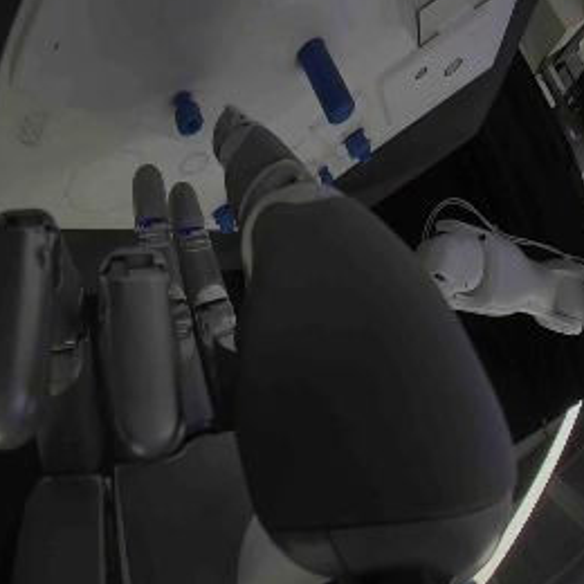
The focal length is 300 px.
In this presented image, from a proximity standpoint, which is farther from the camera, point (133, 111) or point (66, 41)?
point (133, 111)

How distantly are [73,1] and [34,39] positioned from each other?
0.72 inches

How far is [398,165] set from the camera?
20.06 inches

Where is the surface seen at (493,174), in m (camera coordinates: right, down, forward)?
(0.880, -0.384, 1.114)

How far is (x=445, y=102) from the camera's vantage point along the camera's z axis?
342 mm

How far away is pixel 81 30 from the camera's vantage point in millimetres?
70

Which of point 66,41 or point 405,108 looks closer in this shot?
point 66,41

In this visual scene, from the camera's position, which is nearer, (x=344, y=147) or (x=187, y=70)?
(x=187, y=70)

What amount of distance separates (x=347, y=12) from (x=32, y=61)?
0.160m

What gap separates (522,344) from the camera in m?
1.110

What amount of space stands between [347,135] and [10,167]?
0.899ft

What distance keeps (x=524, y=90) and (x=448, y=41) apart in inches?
50.28

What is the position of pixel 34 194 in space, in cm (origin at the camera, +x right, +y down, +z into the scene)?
(-15.2, -4.3, 13.5)

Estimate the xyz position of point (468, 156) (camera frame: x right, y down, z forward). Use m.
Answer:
(0.778, -0.453, 1.145)

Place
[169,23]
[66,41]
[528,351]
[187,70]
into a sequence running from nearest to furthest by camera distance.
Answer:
[66,41] < [169,23] < [187,70] < [528,351]

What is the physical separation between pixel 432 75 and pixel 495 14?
0.081 m

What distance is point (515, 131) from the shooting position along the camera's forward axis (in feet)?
3.387

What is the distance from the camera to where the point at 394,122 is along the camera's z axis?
12.38 inches

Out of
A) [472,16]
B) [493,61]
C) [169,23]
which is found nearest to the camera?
[169,23]

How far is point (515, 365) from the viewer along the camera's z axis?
1131 mm

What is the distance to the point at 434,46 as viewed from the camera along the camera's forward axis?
7.81 inches

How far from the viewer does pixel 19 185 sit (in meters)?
0.121

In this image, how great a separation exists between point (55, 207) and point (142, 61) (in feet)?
0.382
